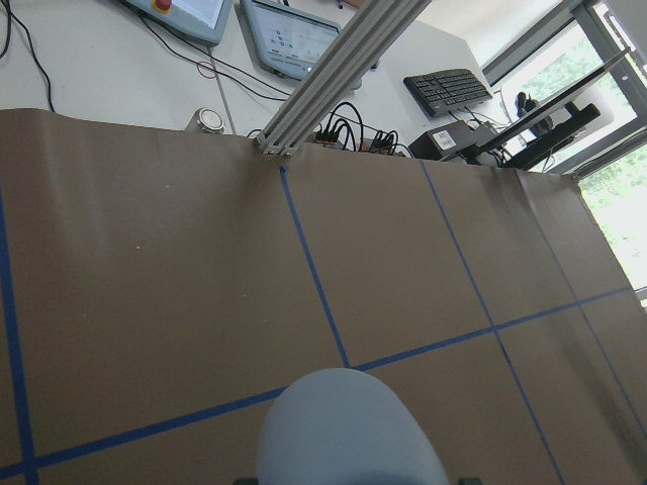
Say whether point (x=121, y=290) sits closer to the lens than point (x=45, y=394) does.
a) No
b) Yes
a
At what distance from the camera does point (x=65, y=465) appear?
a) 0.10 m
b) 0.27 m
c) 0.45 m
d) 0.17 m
c
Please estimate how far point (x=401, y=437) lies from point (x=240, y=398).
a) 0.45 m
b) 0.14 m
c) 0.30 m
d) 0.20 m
a
